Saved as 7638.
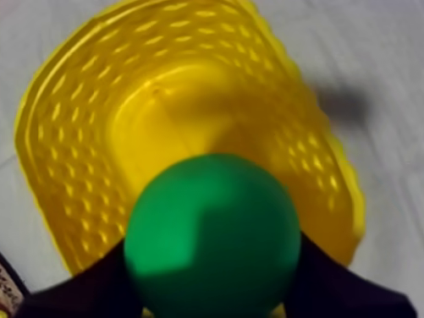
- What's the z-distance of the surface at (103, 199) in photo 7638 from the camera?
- approximately 0.248 metres
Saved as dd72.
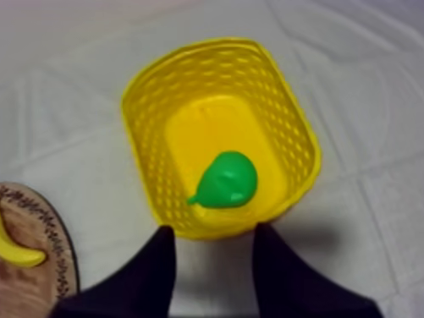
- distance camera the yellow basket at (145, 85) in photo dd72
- approximately 0.374 metres
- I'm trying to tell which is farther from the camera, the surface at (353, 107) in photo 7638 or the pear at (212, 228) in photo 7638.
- the surface at (353, 107) in photo 7638
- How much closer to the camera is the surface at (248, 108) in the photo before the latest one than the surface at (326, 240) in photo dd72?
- 0.105 metres
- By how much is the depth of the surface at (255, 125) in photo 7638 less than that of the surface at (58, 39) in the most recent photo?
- 0.262 metres
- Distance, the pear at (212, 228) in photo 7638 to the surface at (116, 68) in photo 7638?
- approximately 0.197 metres
